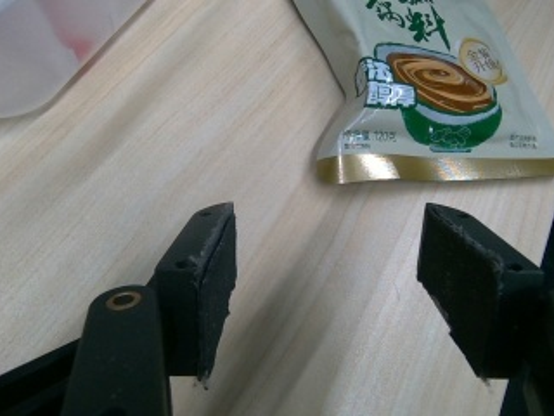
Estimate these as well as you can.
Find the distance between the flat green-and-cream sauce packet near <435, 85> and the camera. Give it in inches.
6.0
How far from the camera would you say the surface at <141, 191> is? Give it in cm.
14.1
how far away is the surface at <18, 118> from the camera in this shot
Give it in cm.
14.4
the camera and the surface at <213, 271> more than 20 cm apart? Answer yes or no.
no
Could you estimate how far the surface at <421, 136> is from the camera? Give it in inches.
6.0
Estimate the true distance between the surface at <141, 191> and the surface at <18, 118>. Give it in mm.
53
